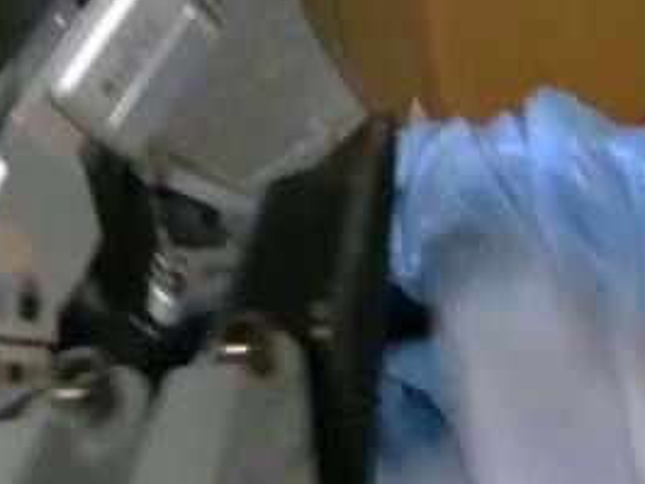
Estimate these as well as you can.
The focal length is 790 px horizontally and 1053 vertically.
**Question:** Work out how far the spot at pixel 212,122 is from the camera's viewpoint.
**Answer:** 1.068 m

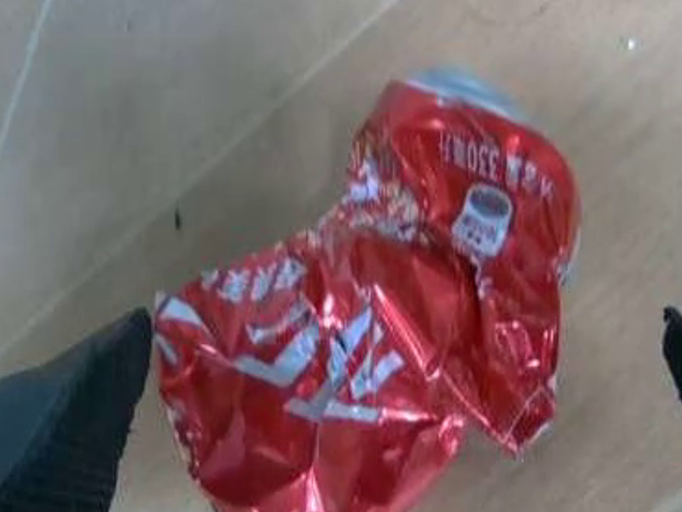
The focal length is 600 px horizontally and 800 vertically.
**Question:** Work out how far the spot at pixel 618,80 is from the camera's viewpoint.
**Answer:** 0.175 m

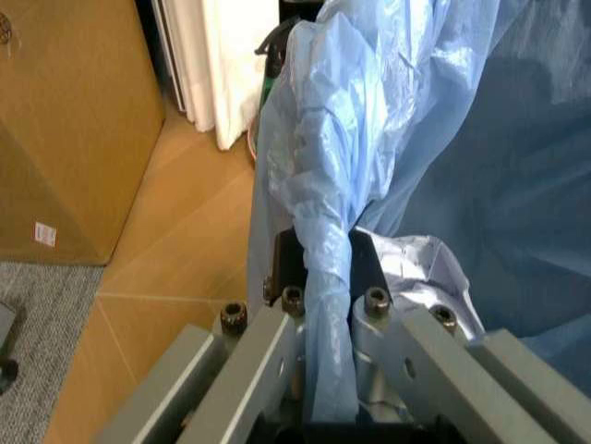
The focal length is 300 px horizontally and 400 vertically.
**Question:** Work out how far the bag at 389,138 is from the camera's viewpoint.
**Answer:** 0.125 m

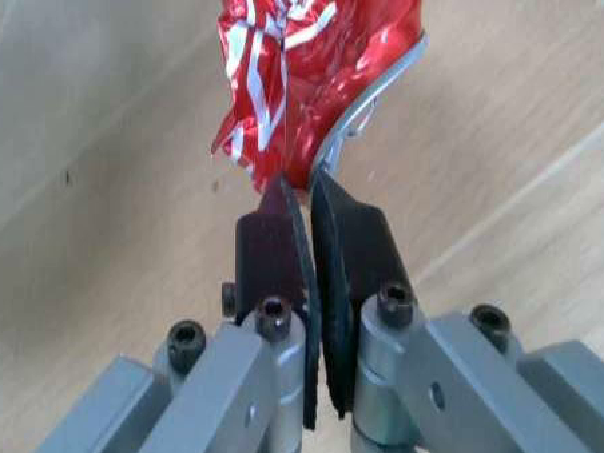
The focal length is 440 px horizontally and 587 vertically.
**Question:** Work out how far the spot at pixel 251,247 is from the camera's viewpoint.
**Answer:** 0.108 m

